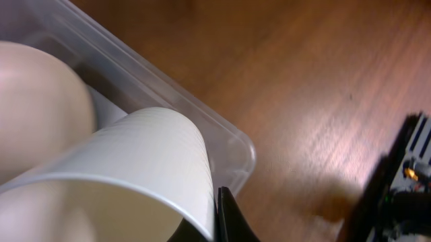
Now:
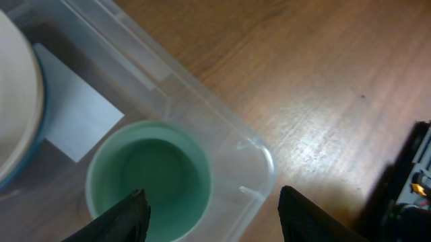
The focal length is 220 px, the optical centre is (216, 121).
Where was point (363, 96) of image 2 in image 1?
[351, 97]
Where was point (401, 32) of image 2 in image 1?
[383, 37]
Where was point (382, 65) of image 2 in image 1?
[367, 68]
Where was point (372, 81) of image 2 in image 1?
[359, 82]
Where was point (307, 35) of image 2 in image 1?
[293, 51]
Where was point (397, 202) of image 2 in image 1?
[391, 187]
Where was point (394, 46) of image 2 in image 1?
[377, 50]
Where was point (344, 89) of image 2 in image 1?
[332, 93]
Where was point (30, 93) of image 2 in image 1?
[86, 118]
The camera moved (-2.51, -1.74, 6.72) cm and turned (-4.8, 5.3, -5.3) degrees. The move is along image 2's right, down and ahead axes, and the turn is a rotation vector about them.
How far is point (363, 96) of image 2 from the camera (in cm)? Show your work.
Same point in image 1: (351, 97)
Lens distortion: small
With the camera's turn undone = (351, 97) rotated by (4.8, -5.3, 5.3) degrees = (328, 91)
Shift in x = 328 − 363 = -35 px
Pixels from centre = 328 − 216 = 112 px
Depth = (focal length × move right − pixels from centre × move ahead) / shift = (220 × (-2.51) − 112 × 6.72) / (-35) = (-552.2 − 752.64) / (-35) = -1304.84 / (-35) = 37.3 cm
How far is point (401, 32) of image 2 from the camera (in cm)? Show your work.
Same point in image 1: (383, 37)
Lens distortion: small
With the camera's turn undone = (383, 37) rotated by (4.8, -5.3, 5.3) degrees = (365, 36)
Shift in x = 365 − 401 = -36 px
Pixels from centre = 365 − 216 = 149 px
Depth = (focal length × move right − pixels from centre × move ahead) / shift = (220 × (-2.51) − 149 × 6.72) / (-36) = (-552.2 − 1001.28) / (-36) = -1553.48 / (-36) = 43.2 cm
